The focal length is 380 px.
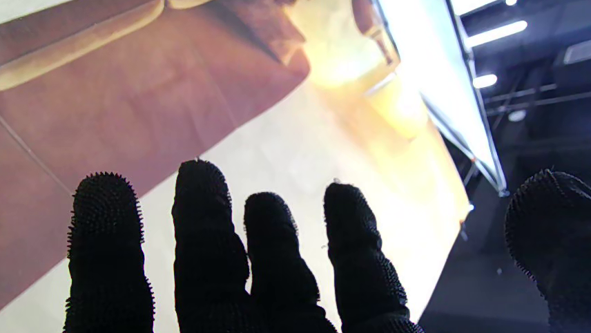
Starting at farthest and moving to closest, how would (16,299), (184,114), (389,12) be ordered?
(389,12) → (184,114) → (16,299)

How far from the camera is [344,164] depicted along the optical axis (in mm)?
1077

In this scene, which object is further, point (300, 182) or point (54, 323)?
point (300, 182)

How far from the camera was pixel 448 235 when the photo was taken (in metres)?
1.309

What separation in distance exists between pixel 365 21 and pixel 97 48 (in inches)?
29.76

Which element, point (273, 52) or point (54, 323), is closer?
point (54, 323)

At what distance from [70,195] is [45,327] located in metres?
0.231

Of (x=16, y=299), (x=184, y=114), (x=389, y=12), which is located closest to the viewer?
(x=16, y=299)

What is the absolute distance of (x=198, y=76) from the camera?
834 mm

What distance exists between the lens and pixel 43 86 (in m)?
0.683

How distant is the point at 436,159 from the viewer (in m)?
1.326

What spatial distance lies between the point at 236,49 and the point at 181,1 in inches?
5.73

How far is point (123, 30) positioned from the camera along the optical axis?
2.454 ft

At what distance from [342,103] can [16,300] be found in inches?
33.02

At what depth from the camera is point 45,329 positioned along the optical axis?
0.676 metres

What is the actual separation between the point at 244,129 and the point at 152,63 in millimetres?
236

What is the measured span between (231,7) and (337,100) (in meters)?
0.368

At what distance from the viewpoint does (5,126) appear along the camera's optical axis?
65.8 cm

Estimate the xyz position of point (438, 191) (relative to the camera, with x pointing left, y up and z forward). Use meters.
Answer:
(-0.512, -0.088, 1.310)

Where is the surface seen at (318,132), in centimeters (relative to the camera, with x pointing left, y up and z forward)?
(-6.5, 9.2, 102.8)

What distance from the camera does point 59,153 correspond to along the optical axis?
0.703 meters

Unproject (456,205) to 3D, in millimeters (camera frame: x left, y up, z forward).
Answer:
(-598, -145, 1358)
